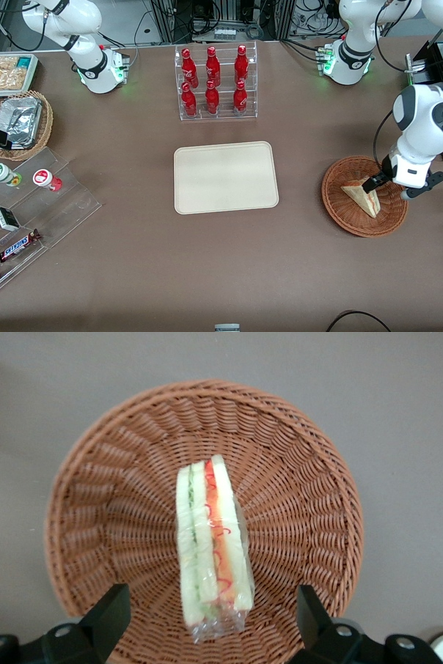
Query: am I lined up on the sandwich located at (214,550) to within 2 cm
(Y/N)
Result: Y.
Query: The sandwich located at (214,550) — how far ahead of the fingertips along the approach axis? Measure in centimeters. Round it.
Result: In the pointing direction, the distance still to close between the jaws and the sandwich located at (214,550) is 4 cm.
